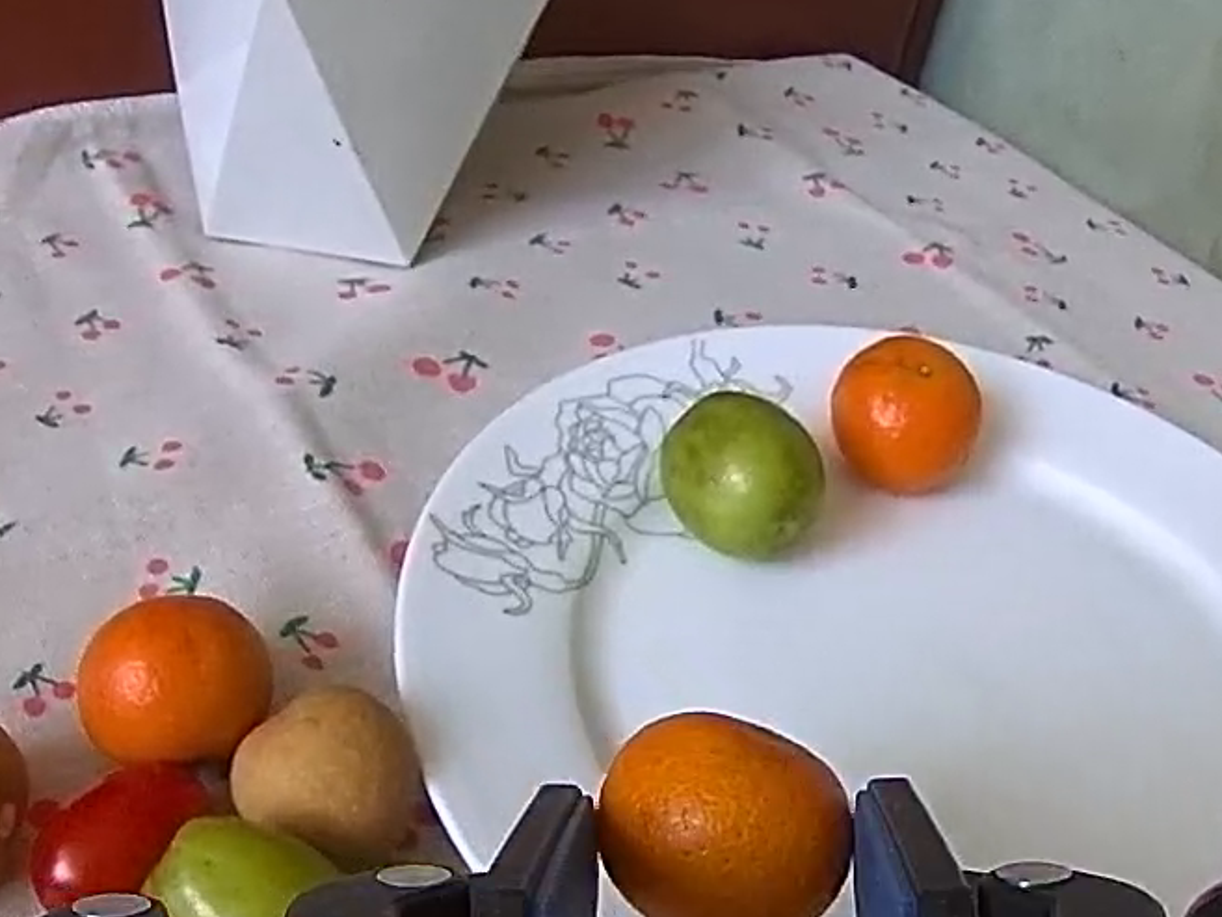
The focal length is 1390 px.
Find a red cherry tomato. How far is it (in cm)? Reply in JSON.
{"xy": [118, 828], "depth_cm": 17.8}
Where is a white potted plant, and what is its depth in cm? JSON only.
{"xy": [345, 6], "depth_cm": 28.8}
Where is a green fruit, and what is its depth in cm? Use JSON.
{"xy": [737, 460], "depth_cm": 25.7}
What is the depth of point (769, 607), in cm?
26.3
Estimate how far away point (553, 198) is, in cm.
39.1
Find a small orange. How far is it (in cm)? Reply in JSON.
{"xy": [728, 837], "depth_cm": 13.3}
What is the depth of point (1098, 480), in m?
0.311
